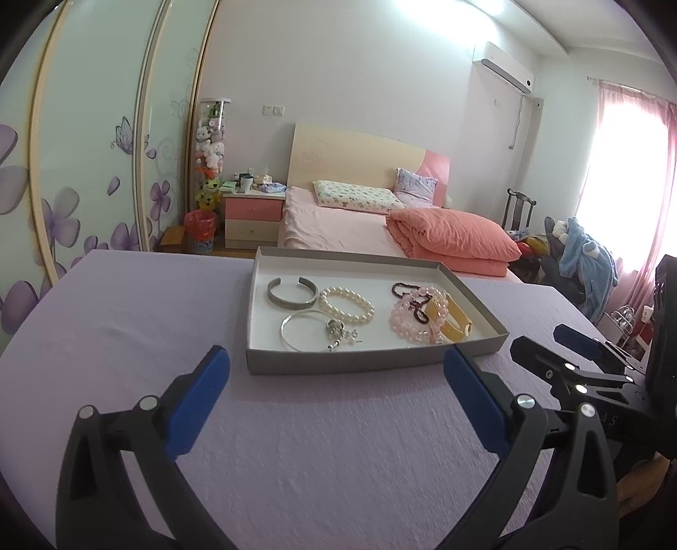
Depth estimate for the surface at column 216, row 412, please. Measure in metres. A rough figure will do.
0.2
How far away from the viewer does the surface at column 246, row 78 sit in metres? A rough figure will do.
1.5
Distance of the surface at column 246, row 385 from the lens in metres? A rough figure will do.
0.2
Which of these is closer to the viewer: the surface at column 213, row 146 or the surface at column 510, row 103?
surface at column 213, row 146
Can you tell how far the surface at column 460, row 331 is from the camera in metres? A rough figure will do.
0.3
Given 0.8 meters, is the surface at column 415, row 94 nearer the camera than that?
nope
